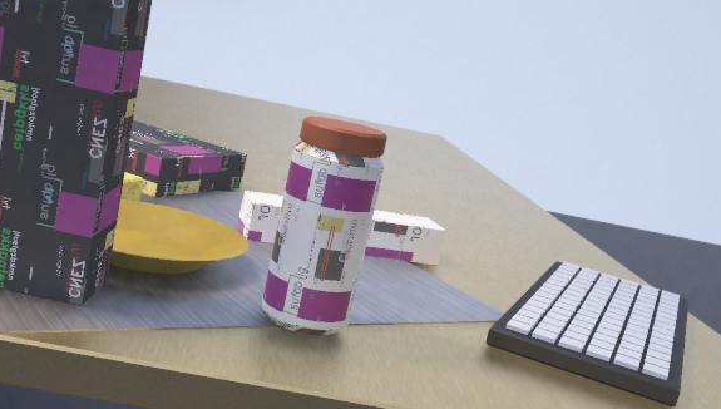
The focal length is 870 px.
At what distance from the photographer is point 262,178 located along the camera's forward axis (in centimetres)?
107.4

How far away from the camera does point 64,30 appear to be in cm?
48.8

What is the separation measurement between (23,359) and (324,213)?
0.645 feet

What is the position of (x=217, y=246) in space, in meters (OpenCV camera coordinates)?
(-0.113, 0.033, 0.679)

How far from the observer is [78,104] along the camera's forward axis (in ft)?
1.627

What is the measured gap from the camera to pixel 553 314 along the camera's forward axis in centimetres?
68.7

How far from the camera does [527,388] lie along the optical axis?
0.562 m

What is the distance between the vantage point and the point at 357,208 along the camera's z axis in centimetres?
54.7

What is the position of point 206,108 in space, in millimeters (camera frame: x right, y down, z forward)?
(-297, -185, 1665)

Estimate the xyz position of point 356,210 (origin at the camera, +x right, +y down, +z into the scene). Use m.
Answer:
(-0.002, 0.004, 0.547)

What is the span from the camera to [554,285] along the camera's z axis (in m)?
0.783

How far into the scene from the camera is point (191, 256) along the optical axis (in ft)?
2.167

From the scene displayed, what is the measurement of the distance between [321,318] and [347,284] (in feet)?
0.091

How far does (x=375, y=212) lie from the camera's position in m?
0.826

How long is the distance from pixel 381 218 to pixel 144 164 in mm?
241
